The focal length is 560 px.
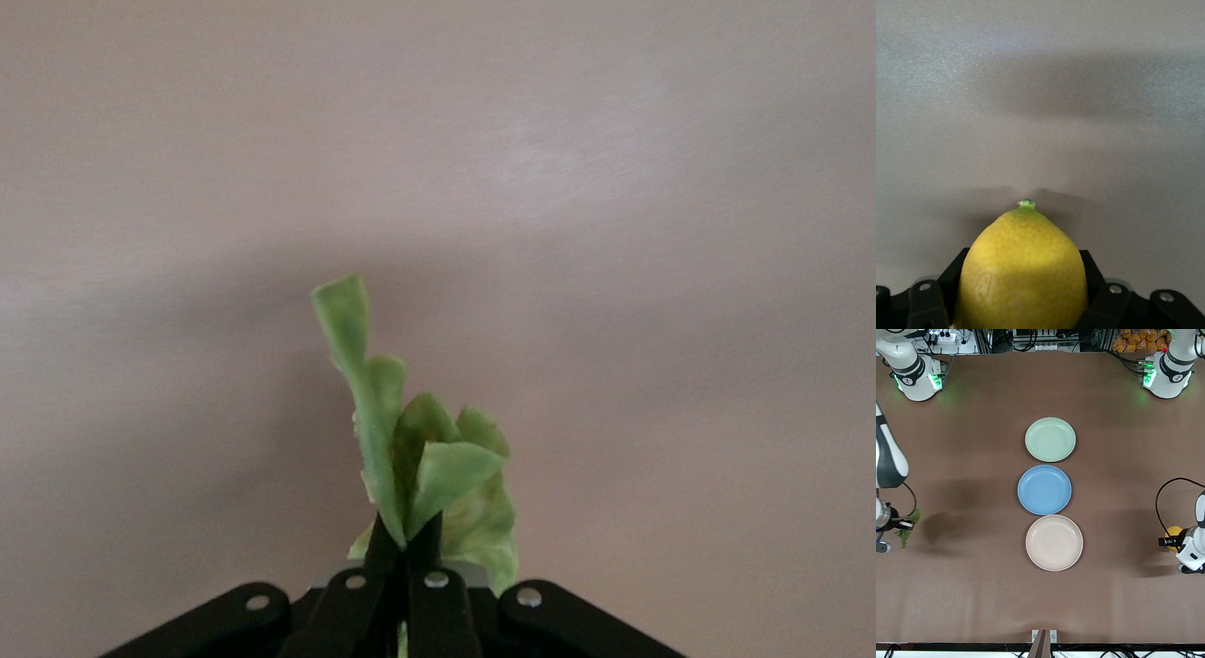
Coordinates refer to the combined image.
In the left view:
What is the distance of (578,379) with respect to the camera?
254mm

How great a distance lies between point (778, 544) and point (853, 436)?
0.062 m

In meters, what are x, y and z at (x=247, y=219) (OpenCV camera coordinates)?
(-0.082, -0.047, 0.242)

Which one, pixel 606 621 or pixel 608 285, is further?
pixel 608 285

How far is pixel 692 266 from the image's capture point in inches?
9.61

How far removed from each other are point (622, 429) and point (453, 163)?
142 mm

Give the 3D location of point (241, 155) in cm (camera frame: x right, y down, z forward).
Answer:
(-8.4, -7.4, 23.8)

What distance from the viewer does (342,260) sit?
9.65 inches

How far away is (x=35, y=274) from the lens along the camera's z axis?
24.7 cm

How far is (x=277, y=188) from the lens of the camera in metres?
0.240

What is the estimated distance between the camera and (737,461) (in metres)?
0.260

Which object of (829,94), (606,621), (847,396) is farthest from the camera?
(847,396)

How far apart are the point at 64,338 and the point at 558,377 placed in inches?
8.80

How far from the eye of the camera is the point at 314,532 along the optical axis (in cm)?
26.8

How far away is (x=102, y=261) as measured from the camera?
24.6 cm

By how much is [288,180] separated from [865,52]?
248 mm

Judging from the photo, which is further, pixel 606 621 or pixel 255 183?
pixel 255 183

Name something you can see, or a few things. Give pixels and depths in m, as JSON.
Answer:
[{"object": "lettuce", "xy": [422, 479], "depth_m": 0.145}]
